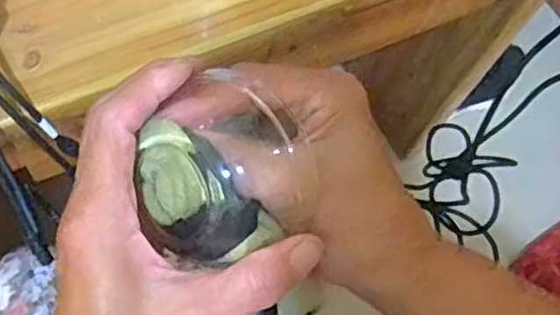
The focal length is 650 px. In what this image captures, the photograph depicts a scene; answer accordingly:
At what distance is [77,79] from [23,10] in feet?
0.229

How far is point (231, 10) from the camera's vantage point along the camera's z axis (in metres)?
0.456

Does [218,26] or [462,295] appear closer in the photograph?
[462,295]

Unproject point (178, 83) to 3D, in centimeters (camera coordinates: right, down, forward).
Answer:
(-4.4, -3.2, 27.1)

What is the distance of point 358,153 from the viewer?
0.286 m

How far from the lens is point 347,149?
0.283m

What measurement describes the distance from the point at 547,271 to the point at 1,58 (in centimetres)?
99.9

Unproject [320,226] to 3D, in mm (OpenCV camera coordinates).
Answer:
(15, 28, 276)

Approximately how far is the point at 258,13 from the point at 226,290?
256mm

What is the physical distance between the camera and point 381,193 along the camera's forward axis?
11.32 inches

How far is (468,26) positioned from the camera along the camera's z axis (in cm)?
86.5

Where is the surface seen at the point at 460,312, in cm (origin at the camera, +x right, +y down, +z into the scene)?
(7.5, 6.6, 30.1)

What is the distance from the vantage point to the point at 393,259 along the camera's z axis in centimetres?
28.3

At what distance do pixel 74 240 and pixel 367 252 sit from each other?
0.119 metres

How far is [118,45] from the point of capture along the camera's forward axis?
1.428 ft

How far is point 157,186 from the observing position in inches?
10.59

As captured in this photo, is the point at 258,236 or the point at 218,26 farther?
the point at 218,26

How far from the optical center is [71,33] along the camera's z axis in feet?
1.425

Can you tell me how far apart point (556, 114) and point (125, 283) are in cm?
124.2

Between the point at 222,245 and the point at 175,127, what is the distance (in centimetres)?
5.2
